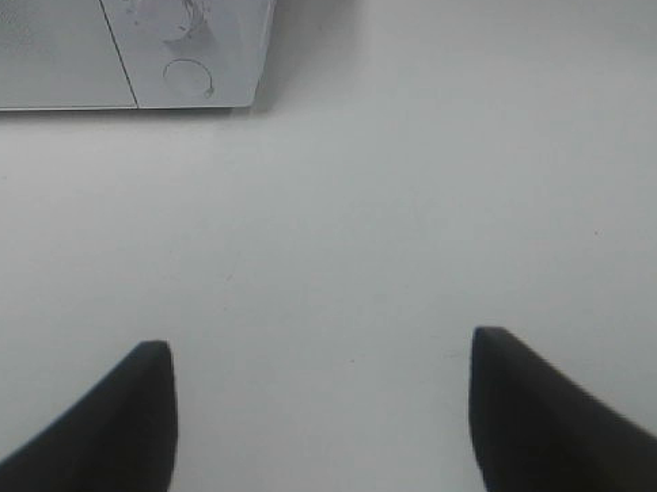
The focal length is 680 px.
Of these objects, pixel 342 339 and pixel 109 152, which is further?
pixel 109 152

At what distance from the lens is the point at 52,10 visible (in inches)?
17.64

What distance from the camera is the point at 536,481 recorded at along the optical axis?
3.74 inches

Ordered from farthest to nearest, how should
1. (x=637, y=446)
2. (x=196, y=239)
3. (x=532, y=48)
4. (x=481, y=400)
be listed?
1. (x=532, y=48)
2. (x=196, y=239)
3. (x=481, y=400)
4. (x=637, y=446)

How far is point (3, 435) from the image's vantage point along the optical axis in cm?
38.1

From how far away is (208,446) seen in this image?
0.37m

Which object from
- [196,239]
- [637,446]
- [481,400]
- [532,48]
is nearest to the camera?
[637,446]

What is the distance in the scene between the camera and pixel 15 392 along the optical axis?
0.40 metres

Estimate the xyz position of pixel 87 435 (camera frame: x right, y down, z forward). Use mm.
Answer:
(-30, 23, 85)

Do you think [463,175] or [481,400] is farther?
[463,175]

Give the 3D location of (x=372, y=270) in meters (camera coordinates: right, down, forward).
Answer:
(0.028, 0.016, 0.441)

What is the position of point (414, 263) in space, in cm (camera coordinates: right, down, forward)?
(5.6, 1.1, 44.4)

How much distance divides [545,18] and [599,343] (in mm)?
329

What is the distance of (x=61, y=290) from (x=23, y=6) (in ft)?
0.63

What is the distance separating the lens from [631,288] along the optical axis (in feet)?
1.41

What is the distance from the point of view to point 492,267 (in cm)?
44.0

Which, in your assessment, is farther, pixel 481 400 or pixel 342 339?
pixel 342 339

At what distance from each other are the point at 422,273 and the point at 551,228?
0.10 m

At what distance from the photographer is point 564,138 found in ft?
1.67

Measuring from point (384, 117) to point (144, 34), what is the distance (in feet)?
0.62

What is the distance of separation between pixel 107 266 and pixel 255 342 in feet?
0.39

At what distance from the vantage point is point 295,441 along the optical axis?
37.5 centimetres

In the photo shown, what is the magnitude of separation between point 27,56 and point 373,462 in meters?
0.36
